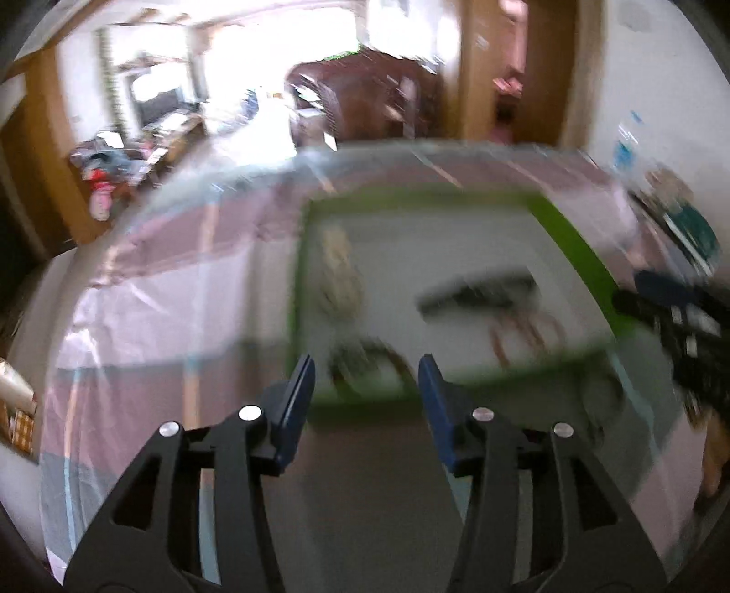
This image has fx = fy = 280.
farthest of the surface at x=521, y=259 and the surface at x=263, y=148: The surface at x=263, y=148
depth reading for the surface at x=500, y=397: 19.9 cm
depth reading for the surface at x=463, y=133: 186.1 cm
